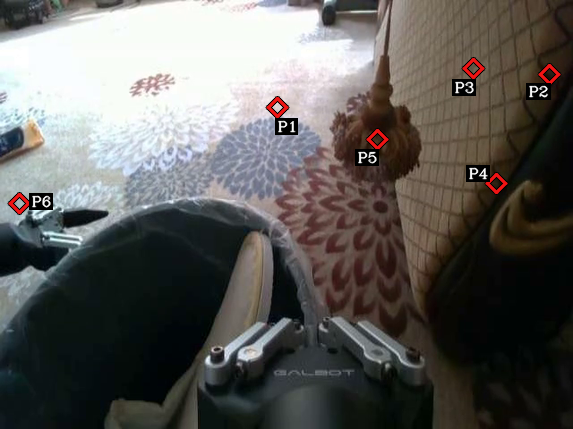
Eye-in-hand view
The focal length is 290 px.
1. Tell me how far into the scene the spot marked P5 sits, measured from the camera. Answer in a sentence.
The depth is 29.7 cm.
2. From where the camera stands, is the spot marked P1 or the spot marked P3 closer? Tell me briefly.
Looks like the spot marked P3.
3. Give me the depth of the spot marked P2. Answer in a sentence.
It's roughly 28.5 cm from the lens.
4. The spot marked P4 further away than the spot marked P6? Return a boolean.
False
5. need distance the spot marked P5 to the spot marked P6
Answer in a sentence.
The distance is about 108.7 cm.
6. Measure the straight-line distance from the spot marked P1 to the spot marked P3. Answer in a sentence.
I'd say 81.8 cm.
